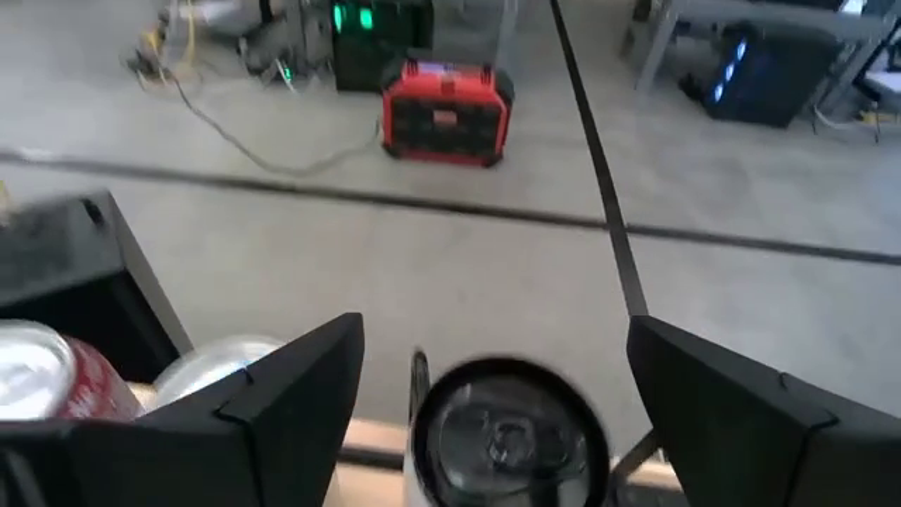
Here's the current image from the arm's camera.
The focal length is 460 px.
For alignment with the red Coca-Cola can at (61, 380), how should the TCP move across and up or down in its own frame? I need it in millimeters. Left by 149 mm; down by 41 mm.
